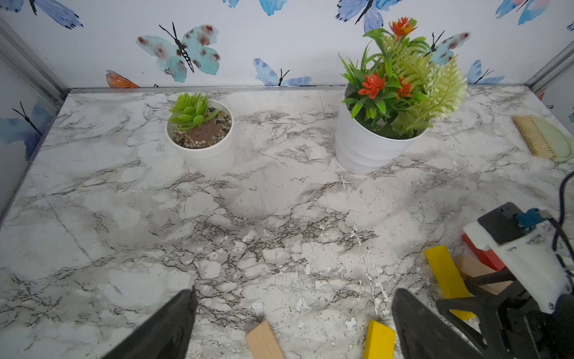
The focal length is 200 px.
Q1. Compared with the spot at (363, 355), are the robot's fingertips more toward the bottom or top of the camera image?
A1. Top

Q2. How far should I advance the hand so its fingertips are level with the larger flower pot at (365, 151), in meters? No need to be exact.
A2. Roughly 0.22 meters

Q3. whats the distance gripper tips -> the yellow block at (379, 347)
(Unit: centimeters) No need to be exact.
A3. Roughly 23 centimeters

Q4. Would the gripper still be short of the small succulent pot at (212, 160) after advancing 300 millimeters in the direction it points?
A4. No

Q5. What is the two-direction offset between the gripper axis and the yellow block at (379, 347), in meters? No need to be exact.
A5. Right 0.11 meters / down 0.19 meters

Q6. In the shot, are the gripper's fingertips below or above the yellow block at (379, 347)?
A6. Above

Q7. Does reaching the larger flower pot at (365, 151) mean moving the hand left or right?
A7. Right

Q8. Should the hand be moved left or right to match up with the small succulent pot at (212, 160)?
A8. Left

